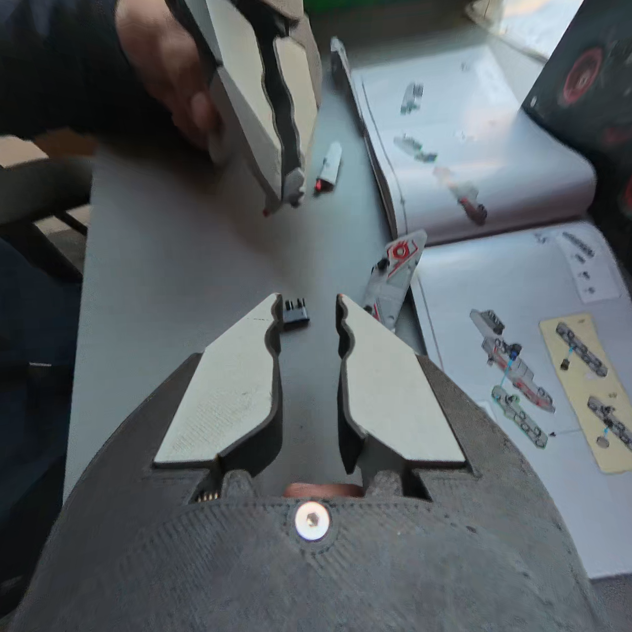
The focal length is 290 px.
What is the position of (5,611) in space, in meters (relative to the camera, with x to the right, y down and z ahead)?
(-0.337, 0.322, 0.293)

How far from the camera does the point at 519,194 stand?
191 millimetres

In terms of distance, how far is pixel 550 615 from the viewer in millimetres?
39

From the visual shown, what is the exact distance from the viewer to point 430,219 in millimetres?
193

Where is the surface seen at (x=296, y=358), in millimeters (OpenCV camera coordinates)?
(-13, 28, 186)

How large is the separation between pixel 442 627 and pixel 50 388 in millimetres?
331

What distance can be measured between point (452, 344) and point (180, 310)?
185mm

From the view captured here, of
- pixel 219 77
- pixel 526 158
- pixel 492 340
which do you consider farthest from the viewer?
pixel 526 158

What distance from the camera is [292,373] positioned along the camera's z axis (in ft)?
0.599

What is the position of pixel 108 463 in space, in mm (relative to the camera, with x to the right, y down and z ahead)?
(-45, 32, 60)

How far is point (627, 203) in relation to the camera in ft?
0.592

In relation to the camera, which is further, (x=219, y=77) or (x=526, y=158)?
(x=526, y=158)

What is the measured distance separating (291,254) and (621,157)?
0.210 metres

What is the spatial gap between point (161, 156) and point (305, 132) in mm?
165

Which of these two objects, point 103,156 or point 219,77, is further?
point 103,156

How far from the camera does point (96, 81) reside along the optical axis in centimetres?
23.1

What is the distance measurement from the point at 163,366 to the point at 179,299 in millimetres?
49

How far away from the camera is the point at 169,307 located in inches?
8.06

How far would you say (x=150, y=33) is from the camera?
174 mm

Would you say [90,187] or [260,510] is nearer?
[260,510]

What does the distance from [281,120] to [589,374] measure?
9.11 inches

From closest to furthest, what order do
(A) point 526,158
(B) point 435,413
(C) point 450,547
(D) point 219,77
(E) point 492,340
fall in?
(C) point 450,547
(B) point 435,413
(D) point 219,77
(E) point 492,340
(A) point 526,158

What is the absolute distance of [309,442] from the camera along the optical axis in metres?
0.168
